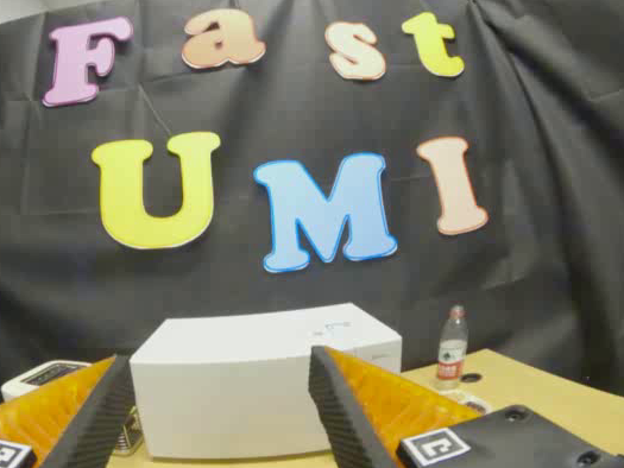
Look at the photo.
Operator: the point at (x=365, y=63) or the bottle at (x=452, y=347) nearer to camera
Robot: Going with the bottle at (x=452, y=347).
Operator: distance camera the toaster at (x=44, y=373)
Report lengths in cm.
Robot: I'd say 61 centimetres.
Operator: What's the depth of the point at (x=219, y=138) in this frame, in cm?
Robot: Maybe 96 centimetres.
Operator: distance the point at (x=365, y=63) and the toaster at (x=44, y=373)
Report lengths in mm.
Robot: Looks like 1297 millimetres.
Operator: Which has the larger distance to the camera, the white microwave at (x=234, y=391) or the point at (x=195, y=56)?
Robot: It would be the point at (x=195, y=56).
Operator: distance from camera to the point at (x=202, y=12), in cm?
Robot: Estimated at 101 centimetres.
